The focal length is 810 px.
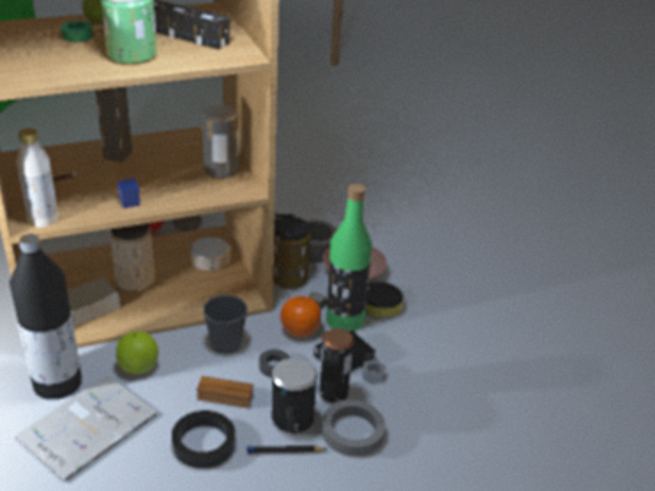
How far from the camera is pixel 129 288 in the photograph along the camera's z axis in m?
1.608

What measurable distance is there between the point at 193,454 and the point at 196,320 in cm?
34.9

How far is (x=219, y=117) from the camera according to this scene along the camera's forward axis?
1441 millimetres

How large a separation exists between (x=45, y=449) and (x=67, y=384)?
0.133 metres

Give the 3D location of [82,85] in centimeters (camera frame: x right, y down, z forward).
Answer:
(-37.4, -24.4, 121.7)

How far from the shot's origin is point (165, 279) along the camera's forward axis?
5.435 feet

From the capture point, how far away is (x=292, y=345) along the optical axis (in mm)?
1530

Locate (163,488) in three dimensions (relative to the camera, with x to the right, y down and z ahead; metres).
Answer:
(-0.256, 0.379, 1.235)

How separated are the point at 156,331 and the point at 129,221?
0.257 meters

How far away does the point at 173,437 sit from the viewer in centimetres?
129.1

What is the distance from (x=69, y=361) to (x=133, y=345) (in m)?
0.113

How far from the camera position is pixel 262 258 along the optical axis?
5.150 ft

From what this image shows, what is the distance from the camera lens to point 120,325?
1529mm

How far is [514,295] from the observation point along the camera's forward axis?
1.699m

